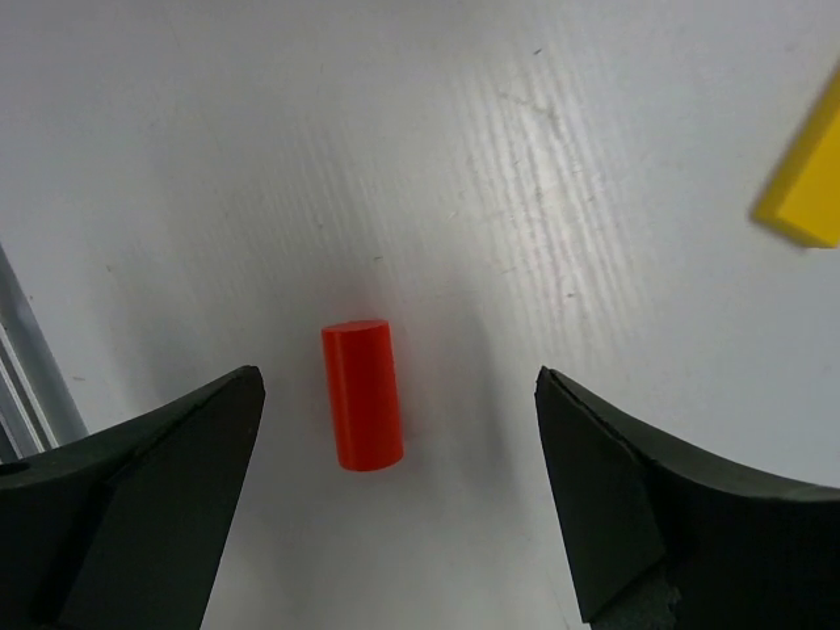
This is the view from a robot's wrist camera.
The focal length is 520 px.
If the items were listed from top to bottom as they appear in the image, would the yellow block at x=801, y=202 come after the red cylinder at x=357, y=347?
a: yes b: no
b: no
Counting sideways only, which of the red cylinder at x=357, y=347 or the yellow block at x=801, y=202 sits farther from the right side of the frame?
a: the red cylinder b: the yellow block
a: the red cylinder
If the image were spun half a turn in its own plane, would the yellow block at x=801, y=202 lie to the right or left of the red cylinder at x=357, y=347?
a: left b: right
a: left
